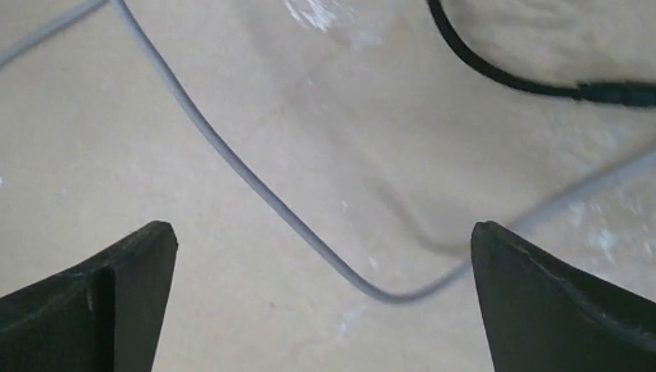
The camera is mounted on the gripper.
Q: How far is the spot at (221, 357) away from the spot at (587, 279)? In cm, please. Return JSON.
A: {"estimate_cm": 20.7}
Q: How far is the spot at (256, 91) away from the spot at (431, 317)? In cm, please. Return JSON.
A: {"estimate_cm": 12.1}
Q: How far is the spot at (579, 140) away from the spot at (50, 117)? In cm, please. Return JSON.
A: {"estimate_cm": 23.1}
